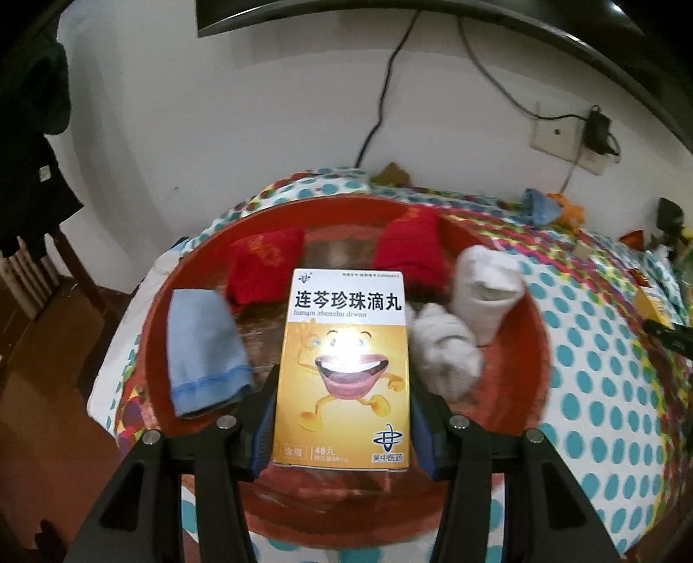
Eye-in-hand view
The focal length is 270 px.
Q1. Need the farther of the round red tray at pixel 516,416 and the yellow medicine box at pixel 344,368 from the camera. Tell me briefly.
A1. The farther one is the round red tray.

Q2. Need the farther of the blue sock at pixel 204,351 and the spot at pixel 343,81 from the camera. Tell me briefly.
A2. The farther one is the spot at pixel 343,81.

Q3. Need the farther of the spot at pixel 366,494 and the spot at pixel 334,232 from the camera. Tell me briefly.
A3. The farther one is the spot at pixel 334,232.

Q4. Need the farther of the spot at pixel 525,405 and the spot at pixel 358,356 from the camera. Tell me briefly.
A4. The farther one is the spot at pixel 525,405.

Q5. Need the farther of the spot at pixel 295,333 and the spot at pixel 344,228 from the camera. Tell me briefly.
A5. The farther one is the spot at pixel 344,228.

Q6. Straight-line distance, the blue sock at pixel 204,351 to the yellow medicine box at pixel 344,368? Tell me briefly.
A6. About 11.6 centimetres apart.

